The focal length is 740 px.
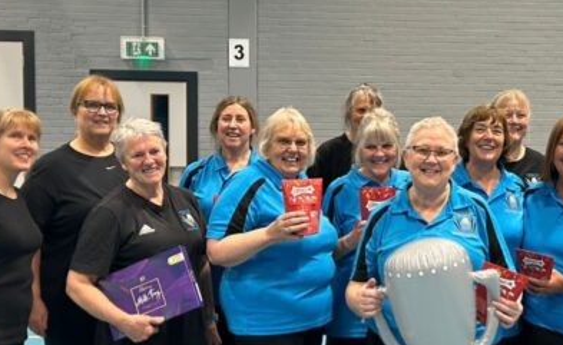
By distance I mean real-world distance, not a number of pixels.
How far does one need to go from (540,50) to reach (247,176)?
8.17 meters

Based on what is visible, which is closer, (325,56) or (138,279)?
(138,279)

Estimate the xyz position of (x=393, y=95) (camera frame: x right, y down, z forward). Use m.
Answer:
(1.55, -1.07, 10.27)

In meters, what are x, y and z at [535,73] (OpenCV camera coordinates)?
(3.53, -1.39, 10.13)

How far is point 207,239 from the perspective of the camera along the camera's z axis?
3086 mm

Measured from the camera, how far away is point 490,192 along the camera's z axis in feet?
10.9

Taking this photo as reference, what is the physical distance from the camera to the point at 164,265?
2982mm

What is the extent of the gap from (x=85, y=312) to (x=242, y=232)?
0.92 metres

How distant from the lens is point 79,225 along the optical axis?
3357 millimetres

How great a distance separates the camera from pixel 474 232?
269cm

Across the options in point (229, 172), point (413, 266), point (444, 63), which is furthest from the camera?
point (444, 63)

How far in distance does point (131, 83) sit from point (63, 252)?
285 inches

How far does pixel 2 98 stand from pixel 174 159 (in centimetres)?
238

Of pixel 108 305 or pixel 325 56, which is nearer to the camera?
pixel 108 305

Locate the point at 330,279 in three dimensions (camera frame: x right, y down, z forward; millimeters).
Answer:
(204, 451, 3103)

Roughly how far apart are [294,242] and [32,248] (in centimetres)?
102

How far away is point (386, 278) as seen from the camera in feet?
8.10

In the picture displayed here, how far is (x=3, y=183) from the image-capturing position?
3.08 meters

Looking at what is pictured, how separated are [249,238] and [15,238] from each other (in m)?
0.89

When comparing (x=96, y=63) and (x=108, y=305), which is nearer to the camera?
(x=108, y=305)

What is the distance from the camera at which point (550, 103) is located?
10092 millimetres

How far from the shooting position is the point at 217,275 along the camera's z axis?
3713 mm

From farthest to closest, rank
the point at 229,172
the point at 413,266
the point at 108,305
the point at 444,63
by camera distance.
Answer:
the point at 444,63
the point at 229,172
the point at 108,305
the point at 413,266
